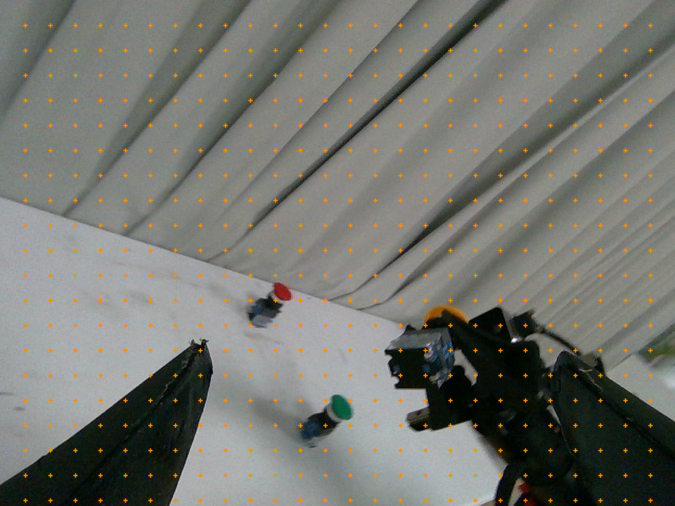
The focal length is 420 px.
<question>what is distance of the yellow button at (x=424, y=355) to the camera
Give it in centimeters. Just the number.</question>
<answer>29.6</answer>
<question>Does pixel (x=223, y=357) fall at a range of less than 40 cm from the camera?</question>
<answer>Nope.</answer>
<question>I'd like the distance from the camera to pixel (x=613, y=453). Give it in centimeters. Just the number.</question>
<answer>8.0</answer>
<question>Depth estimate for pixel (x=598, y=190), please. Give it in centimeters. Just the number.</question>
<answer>103.2</answer>
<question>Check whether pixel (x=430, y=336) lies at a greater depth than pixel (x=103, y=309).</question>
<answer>Nope.</answer>
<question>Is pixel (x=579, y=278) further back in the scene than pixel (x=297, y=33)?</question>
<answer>Yep.</answer>
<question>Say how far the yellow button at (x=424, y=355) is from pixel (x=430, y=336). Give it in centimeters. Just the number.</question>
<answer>2.1</answer>
